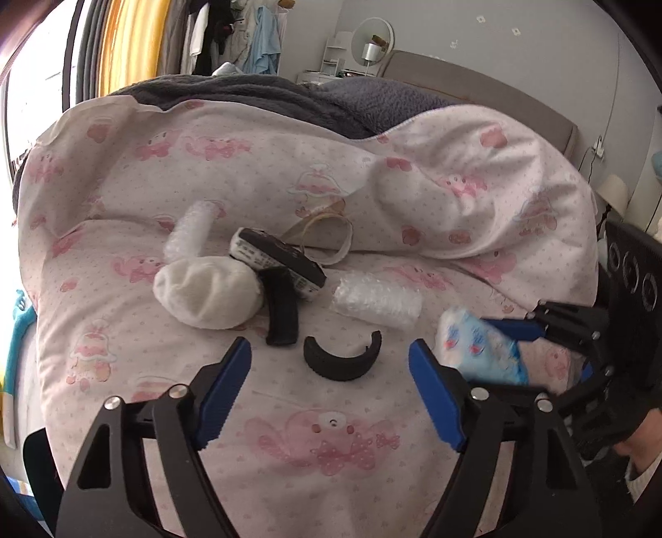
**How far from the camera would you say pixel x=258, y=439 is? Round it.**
The camera is 11 cm from pixel x=258, y=439.

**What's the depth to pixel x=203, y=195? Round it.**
Roughly 22 cm.

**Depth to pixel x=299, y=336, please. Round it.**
Pixel x=299, y=336 sits about 17 cm away.

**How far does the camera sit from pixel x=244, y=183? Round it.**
It's 22 cm away.

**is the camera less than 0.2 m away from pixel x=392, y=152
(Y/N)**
N.

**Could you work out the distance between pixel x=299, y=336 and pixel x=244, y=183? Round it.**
I get 15 cm.

